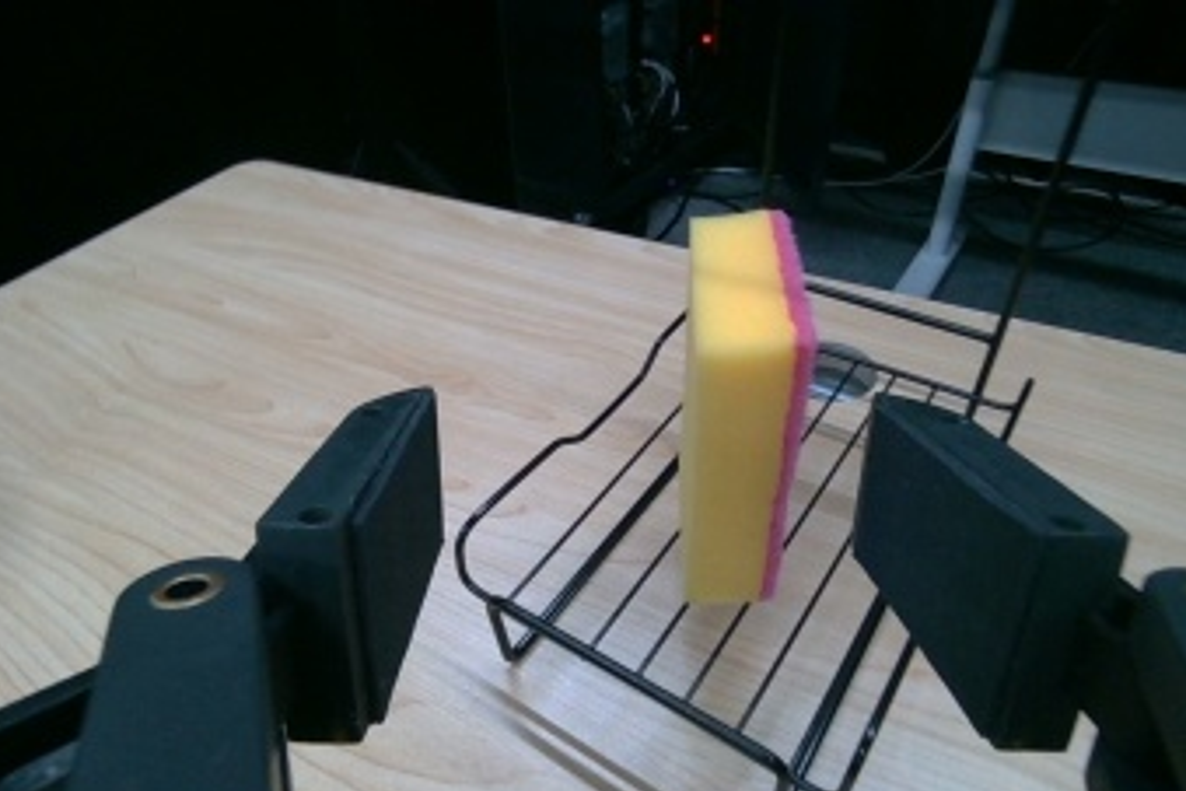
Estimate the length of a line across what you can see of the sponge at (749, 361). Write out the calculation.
Actual size ~ 12.4 cm
Edge pixels: (738, 599), (757, 211)
Apparent size = sqrt((757 - 738)**2 + (599 - 211)**2) = 388 px
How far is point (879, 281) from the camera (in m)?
1.599
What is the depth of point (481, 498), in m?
0.349
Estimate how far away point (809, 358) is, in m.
0.186
